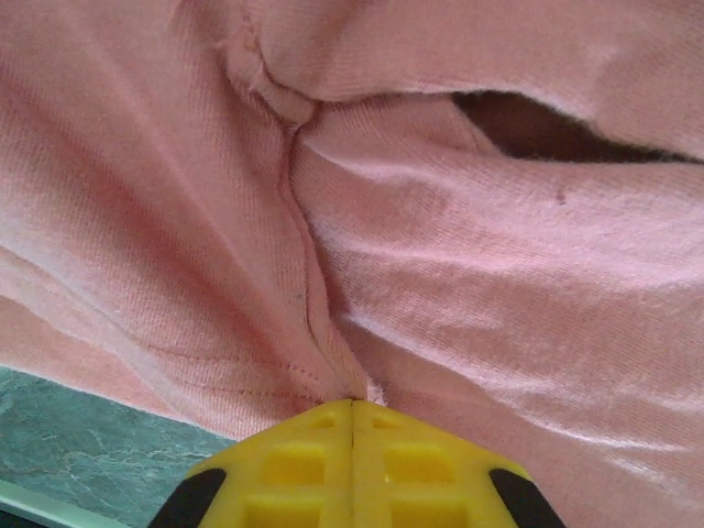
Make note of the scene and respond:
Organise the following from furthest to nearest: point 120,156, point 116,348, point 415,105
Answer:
point 116,348
point 120,156
point 415,105

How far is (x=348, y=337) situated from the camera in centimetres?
10.1

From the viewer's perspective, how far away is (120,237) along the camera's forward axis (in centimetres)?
8.3

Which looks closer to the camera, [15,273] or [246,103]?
[246,103]

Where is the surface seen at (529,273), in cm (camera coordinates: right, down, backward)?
(3.3, 0.2, -8.1)

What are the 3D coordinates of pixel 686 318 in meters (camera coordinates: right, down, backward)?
(0.063, 0.011, -0.081)

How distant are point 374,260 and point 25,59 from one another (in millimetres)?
72

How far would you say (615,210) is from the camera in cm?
6.1

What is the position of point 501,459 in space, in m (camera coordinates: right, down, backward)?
(0.023, 0.031, -0.067)

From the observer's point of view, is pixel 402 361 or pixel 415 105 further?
pixel 402 361

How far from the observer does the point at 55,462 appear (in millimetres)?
181

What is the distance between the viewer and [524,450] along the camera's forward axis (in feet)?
0.351

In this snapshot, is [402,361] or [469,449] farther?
[402,361]

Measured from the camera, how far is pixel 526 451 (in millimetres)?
107

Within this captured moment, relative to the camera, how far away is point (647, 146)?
60 mm

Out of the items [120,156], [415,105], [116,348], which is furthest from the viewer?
[116,348]

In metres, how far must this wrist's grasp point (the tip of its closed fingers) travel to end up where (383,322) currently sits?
0.023

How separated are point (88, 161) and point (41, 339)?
0.284ft

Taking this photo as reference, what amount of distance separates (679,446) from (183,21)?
126mm

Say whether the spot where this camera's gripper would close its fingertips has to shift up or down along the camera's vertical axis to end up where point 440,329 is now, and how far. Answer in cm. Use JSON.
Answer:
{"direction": "up", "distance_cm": 2.1}

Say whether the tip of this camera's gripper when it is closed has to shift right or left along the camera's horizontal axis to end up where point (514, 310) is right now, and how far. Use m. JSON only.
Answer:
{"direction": "right", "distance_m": 0.031}

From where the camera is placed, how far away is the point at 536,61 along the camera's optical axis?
5.5cm

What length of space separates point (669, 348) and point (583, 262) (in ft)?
0.098

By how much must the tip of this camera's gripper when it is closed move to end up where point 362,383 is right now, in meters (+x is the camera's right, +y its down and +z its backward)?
(0.001, -0.007, -0.007)

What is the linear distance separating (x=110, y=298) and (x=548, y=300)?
0.089 m

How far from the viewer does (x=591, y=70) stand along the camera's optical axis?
5.6 cm

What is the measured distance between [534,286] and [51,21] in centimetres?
9.9
